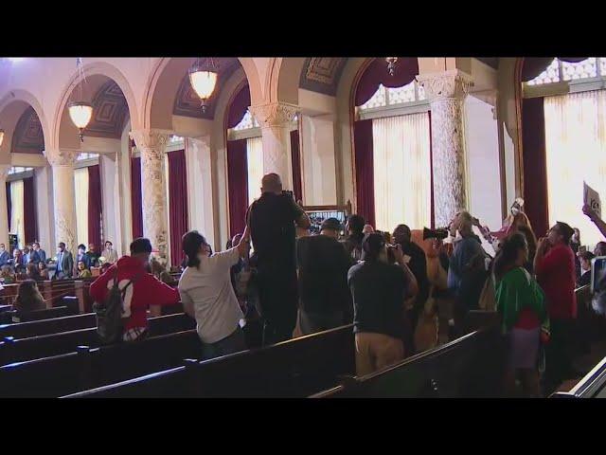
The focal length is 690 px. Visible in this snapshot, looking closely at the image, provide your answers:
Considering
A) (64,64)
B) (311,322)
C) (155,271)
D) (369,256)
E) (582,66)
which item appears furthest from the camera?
(64,64)

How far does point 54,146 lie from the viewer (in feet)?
51.7

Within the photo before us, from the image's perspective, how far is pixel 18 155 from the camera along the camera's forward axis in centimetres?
1936

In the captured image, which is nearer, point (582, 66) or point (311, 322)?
point (311, 322)

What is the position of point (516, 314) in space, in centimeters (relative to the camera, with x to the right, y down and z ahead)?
(137, 56, 440)

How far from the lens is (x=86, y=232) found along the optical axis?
19.9 m

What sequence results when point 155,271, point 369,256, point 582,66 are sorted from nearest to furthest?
point 369,256 → point 155,271 → point 582,66

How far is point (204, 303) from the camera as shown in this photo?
176 inches

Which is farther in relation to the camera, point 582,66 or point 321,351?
point 582,66

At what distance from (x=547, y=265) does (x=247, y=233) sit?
2500 millimetres

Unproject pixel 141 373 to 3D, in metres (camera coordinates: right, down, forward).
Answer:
(-1.17, 1.05, 4.97)

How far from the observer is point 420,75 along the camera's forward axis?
32.8ft

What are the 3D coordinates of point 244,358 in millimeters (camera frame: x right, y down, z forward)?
(-342, 770, 4031)

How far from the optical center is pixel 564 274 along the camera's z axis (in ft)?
17.6

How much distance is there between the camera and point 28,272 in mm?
12570

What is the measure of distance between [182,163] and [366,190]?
17.5 ft

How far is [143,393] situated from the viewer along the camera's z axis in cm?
337

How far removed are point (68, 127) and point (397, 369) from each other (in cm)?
1406

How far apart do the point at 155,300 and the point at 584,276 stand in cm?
576

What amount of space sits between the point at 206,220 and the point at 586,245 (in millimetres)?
8605

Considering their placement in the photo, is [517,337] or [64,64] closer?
[517,337]

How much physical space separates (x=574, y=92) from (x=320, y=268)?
8452mm

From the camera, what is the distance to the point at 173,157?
17.3 meters
